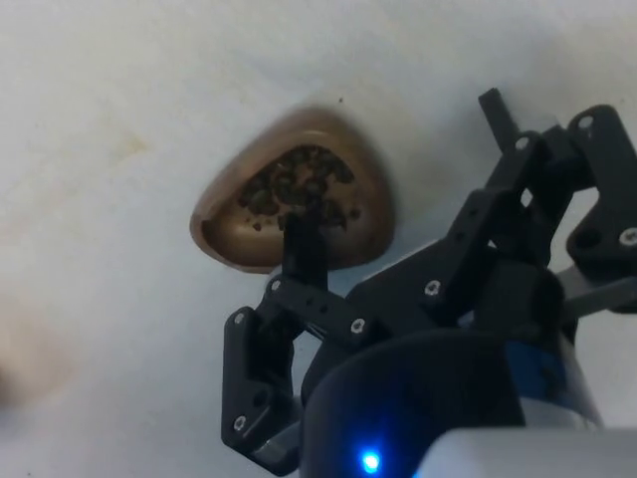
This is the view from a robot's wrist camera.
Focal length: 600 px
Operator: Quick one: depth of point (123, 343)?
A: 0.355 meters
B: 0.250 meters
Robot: A
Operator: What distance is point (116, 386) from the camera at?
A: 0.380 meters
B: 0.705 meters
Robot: A
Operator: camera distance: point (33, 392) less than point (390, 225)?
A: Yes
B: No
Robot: B
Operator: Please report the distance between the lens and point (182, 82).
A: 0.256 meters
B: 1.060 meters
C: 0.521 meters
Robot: A
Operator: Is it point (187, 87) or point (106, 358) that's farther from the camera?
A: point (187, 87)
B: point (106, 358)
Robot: B
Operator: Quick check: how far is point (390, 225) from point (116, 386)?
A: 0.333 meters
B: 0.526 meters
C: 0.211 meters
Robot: C
